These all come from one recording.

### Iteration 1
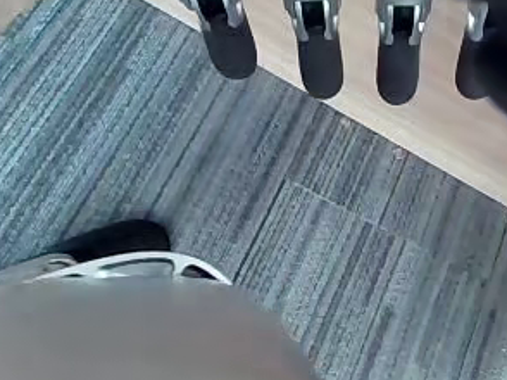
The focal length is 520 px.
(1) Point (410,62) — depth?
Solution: 0.169 m

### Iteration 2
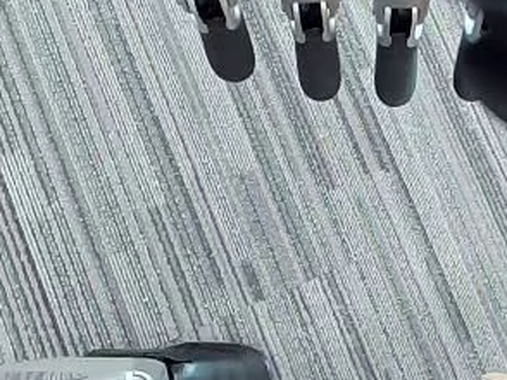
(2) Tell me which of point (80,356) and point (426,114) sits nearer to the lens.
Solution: point (80,356)
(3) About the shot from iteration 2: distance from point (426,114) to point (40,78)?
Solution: 0.445 m
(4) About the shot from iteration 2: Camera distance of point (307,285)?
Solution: 0.603 m
